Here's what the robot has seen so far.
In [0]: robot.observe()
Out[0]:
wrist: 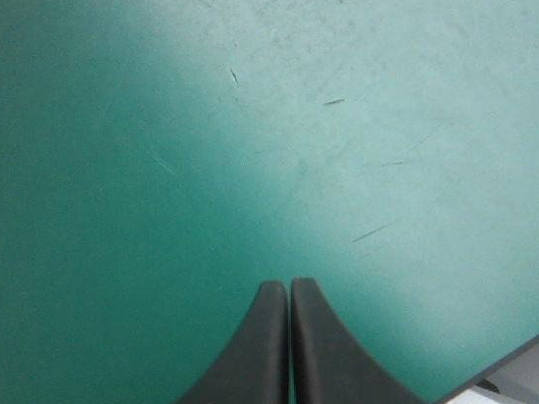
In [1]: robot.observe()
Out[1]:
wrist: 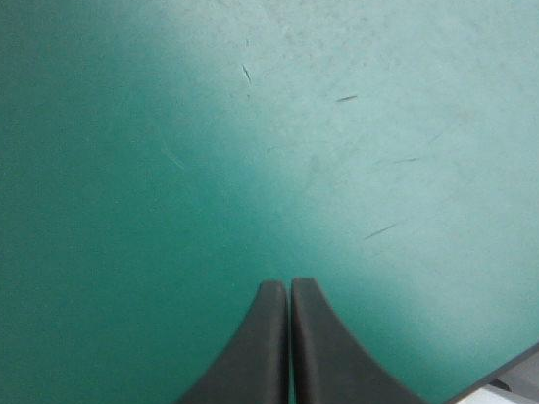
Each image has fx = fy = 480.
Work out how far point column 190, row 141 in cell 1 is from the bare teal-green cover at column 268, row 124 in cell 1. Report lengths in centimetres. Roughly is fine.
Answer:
approximately 4 centimetres
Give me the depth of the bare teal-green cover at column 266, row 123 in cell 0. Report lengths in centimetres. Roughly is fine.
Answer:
approximately 22 centimetres
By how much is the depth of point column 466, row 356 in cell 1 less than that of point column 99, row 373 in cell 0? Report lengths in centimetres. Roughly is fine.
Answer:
3 centimetres
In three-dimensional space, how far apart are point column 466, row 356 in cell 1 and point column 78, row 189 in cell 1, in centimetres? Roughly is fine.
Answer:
approximately 19 centimetres
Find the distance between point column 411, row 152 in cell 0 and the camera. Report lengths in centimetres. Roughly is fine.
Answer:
approximately 21 centimetres
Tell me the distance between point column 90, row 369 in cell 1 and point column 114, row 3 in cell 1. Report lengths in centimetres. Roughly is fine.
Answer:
approximately 18 centimetres
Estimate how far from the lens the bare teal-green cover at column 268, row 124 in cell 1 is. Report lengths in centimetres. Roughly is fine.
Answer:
approximately 22 centimetres
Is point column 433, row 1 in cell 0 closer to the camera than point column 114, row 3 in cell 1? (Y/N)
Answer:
Y
